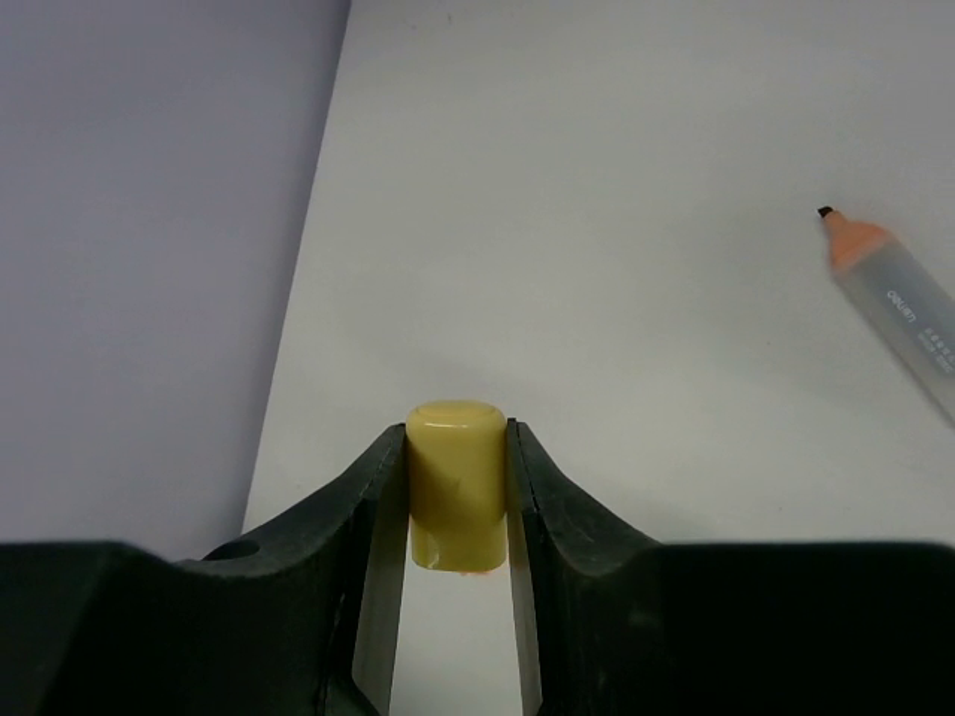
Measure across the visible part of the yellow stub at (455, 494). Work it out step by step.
Physical span: about 4.1 cm
Endpoints: (455, 402), (455, 570)
Span in the image = 570 - 402 = 168 px
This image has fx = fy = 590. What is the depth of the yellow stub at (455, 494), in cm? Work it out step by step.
Distance = focal length * physical span / span in the image = 590 * 4.1 / 168 = 14.4 cm
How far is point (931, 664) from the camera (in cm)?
3.0
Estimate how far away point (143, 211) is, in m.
0.541
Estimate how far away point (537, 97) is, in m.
0.386
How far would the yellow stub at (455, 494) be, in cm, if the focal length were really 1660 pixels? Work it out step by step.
Distance = focal length * physical span / span in the image = 1660 * 4.1 / 168 = 40.5 cm
